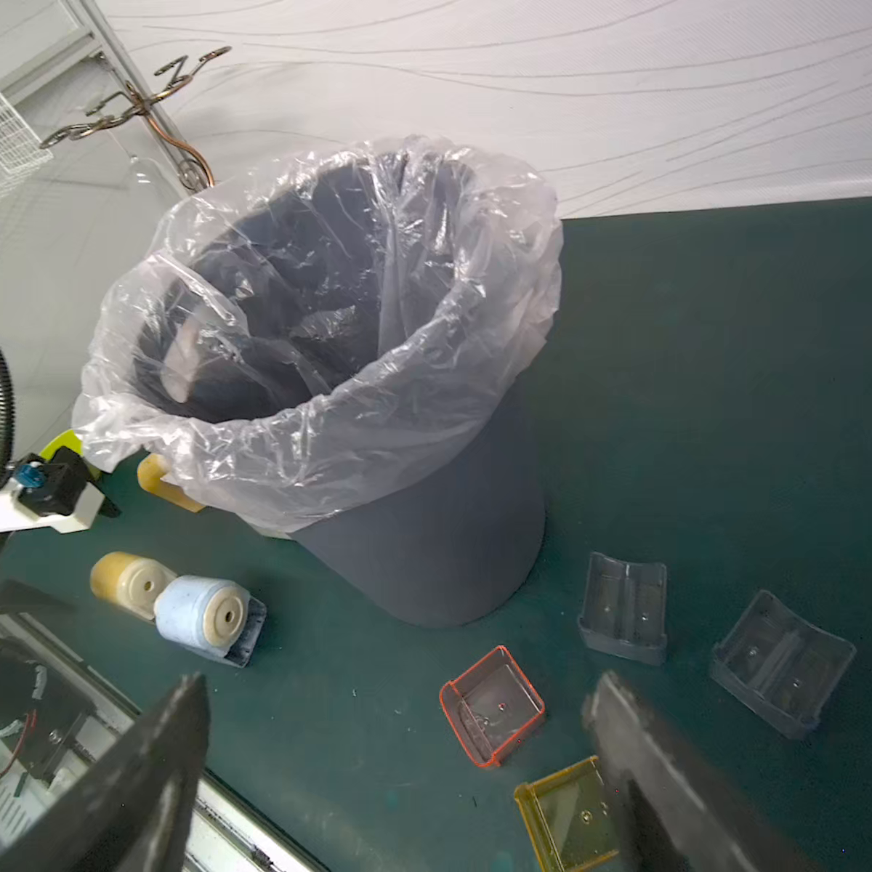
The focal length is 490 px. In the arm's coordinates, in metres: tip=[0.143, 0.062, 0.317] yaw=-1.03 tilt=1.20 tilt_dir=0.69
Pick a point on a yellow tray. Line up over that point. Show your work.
Yellow tray: pixel (564, 824)
Where the gripper would land: (571, 826)
Error right in the picture: about -0.004 m
Error up in the picture: about 0.001 m
Picture right, in the arm's axes = (cos(yaw), sin(yaw)) = (cos(-1.03), sin(-1.03)) = (0.515, -0.857)
Picture up, in the arm's axes = (-sin(yaw), cos(yaw)) = (0.857, 0.515)
Move = error right * picture right + error up * picture up = -0.004 * (0.515, -0.857) + 0.001 * (0.857, 0.515) = (-0.001, 0.004) m
Target = tip + move = (0.143, 0.062) + (-0.001, 0.004) = (0.142, 0.066) m
Distance to move = sqrt((-0.001)^2 + 0.004^2) = 0.004 m
Already lined up (within 0.02 m)? 0.004 < 0.02, so yes
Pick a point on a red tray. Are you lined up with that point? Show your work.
Red tray: pixel (492, 705)
Where the gripper would land: (571, 826)
Error right in the picture: about -0.044 m
Error up in the picture: about 0.069 m
Picture right, in the arm's axes = (cos(yaw), sin(yaw)) = (cos(-1.03), sin(-1.03)) = (0.515, -0.857)
Picture up, in the arm's axes = (-sin(yaw), cos(yaw)) = (0.857, 0.515)
Move = error right * picture right + error up * picture up = -0.044 * (0.515, -0.857) + 0.069 * (0.857, 0.515) = (0.036, 0.073) m
Target = tip + move = (0.143, 0.062) + (0.036, 0.073) = (0.179, 0.135) m
Distance to move = sqrt(0.036^2 + 0.073^2) = 0.081 m
Lined up (within 0.02 m)? 0.081 >= 0.02, so no
